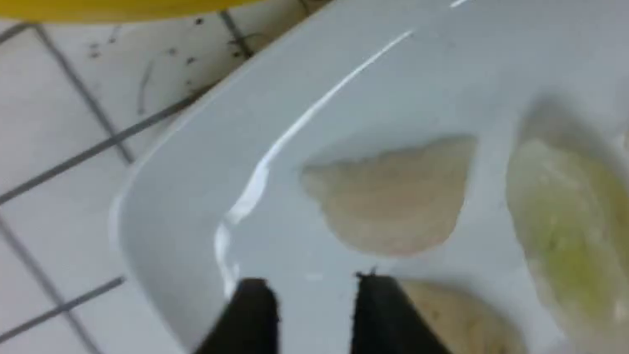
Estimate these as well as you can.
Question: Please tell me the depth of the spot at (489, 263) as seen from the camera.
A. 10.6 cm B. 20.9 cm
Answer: B. 20.9 cm

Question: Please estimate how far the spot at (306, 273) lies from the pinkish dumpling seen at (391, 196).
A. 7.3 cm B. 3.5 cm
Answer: B. 3.5 cm

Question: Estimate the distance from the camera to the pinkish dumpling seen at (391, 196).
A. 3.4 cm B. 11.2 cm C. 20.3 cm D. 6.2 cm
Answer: C. 20.3 cm

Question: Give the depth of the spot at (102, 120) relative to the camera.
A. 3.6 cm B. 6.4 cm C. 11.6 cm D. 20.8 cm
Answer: D. 20.8 cm

